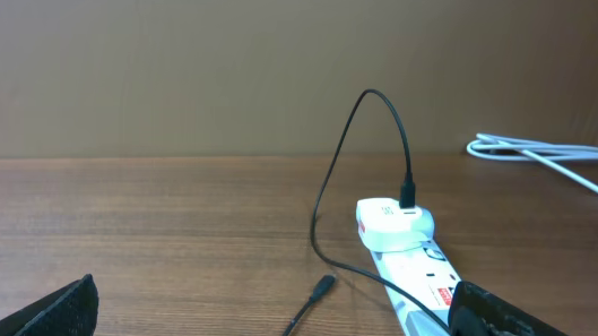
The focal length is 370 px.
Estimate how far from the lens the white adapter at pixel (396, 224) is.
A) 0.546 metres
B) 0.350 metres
B)
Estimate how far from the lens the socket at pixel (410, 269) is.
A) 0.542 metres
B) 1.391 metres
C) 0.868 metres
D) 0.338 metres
D)
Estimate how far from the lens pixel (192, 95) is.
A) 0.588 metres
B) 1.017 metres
A)
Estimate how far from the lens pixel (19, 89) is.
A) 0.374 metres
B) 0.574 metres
B)
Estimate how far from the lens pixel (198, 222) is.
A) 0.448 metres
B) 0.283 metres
A)
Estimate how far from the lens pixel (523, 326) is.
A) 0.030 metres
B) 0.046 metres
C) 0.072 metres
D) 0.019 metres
C)
